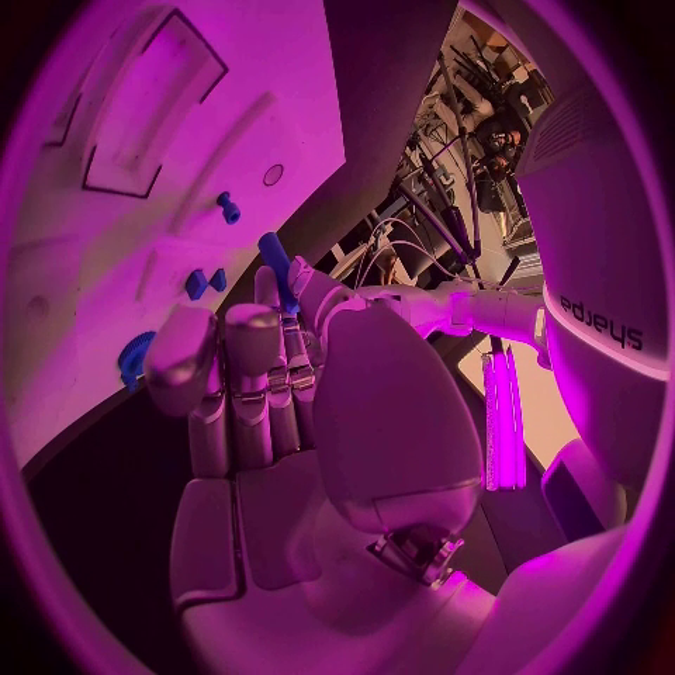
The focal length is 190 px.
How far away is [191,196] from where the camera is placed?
96 mm

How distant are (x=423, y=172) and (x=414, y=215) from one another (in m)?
0.721

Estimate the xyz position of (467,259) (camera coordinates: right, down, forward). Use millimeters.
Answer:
(487, -225, 560)

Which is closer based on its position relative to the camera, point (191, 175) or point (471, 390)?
point (191, 175)

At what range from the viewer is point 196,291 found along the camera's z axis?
16.0cm

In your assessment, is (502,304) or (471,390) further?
(471,390)

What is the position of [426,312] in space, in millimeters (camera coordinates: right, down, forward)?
(233, -48, 433)

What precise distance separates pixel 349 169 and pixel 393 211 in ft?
3.613

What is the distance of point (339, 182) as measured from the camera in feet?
0.859

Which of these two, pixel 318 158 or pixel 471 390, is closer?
pixel 318 158

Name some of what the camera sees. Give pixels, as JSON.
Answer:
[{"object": "small blue peg", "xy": [277, 255]}]

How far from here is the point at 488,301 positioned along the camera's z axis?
15.07 inches

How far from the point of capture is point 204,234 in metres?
0.135

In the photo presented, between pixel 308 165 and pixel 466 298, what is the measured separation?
1.518ft

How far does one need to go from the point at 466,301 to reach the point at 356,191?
355 mm

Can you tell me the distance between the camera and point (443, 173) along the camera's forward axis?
0.992 m

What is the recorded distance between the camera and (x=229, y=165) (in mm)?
100

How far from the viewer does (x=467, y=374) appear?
2045 millimetres
